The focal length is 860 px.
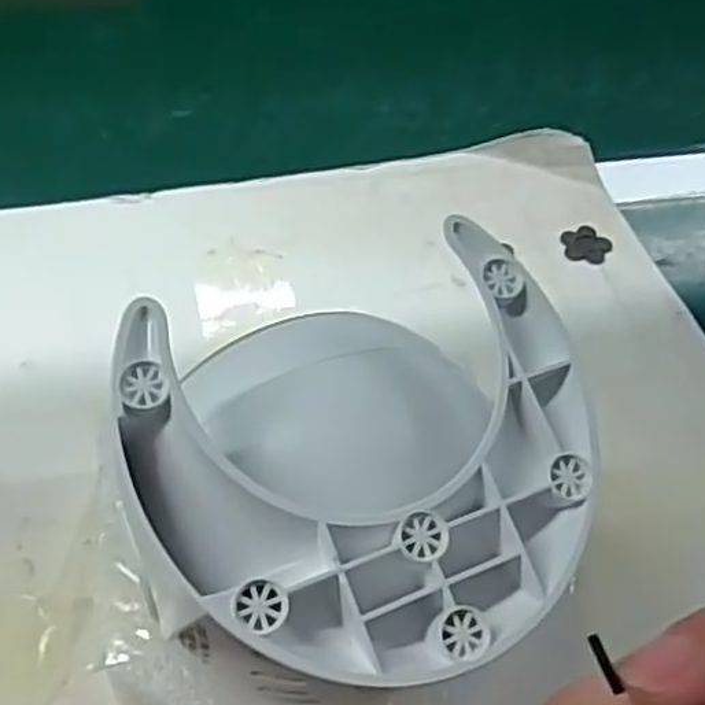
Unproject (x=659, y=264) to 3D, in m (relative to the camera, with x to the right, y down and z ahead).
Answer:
(0.163, -0.047, 0.456)

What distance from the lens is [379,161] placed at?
0.491 metres

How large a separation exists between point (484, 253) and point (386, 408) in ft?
0.162

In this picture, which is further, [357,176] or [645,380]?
[357,176]

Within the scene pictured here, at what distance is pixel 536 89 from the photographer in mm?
564

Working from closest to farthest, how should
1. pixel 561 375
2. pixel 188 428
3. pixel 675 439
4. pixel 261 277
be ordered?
pixel 188 428 → pixel 561 375 → pixel 675 439 → pixel 261 277

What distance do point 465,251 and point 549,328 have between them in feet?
0.099

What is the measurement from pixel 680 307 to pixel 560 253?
2.61 inches

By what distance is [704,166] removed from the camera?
51.7cm

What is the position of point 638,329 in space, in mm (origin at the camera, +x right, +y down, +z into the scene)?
(139, -11, 418)

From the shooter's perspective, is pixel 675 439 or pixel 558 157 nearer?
pixel 675 439

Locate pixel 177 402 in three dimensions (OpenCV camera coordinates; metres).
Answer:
(-0.040, 0.012, 0.199)

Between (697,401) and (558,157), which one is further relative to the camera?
(558,157)

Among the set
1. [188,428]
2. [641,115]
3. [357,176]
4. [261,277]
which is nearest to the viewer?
[188,428]

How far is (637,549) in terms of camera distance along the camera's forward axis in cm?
33.4

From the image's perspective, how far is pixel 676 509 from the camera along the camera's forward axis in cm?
35.3

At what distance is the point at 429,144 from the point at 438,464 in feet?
1.076

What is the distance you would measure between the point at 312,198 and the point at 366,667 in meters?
0.318

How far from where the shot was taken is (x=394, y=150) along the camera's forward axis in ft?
1.646

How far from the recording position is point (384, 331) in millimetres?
252

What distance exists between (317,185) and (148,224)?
94 mm

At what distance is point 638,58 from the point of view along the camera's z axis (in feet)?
1.953

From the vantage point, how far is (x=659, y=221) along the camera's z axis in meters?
0.481
